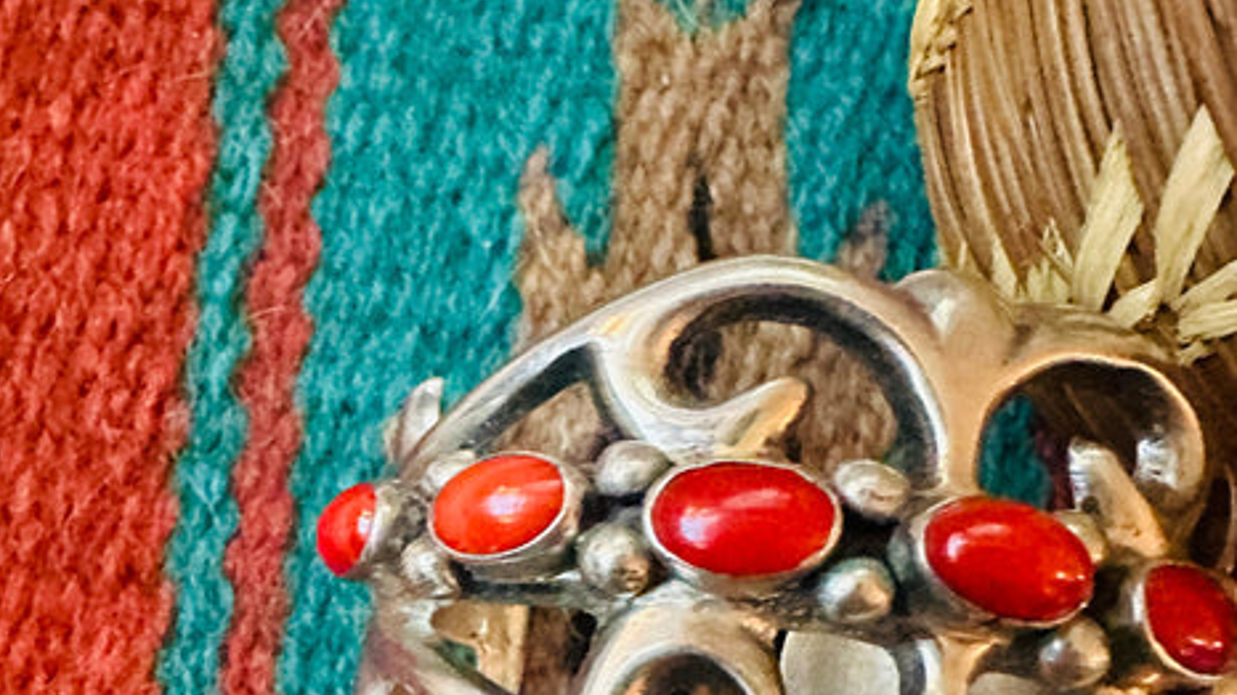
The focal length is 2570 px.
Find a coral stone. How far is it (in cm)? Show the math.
Position in the image: (744, 518)
Edges: (651, 515), (837, 523)
Span in pixels = sqrt((837 - 651)^2 + (523 - 515)^2) = 186 px
Actual span: about 1.1 cm
Depth = focal length * actual span / span in pixels = 2570 * 1.1 / 186 = 15.2 cm
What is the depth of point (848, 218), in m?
0.196
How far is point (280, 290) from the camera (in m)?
0.192
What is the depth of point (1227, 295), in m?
0.150
